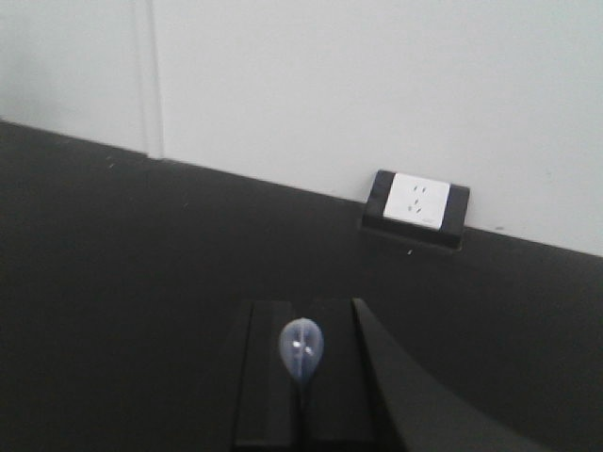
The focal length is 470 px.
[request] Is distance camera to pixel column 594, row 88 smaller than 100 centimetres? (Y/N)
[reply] Y
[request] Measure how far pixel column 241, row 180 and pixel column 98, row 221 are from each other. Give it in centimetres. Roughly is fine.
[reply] Close to 26 centimetres.
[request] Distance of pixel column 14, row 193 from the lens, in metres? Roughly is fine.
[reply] Around 0.74 metres.
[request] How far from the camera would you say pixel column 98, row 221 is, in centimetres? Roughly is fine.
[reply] Roughly 68 centimetres from the viewpoint.
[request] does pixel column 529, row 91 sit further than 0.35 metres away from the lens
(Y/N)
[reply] Y
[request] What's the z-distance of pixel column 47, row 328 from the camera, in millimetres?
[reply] Estimated at 492 millimetres.
